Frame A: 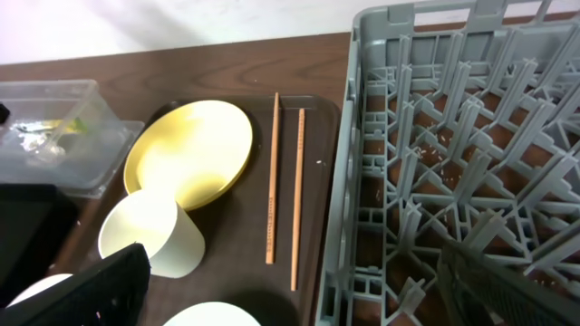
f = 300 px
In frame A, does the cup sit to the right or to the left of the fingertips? Left.
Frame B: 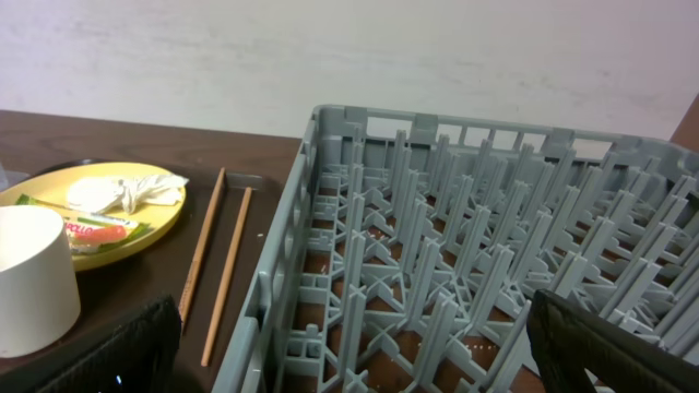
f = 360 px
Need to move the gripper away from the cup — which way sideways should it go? Right.
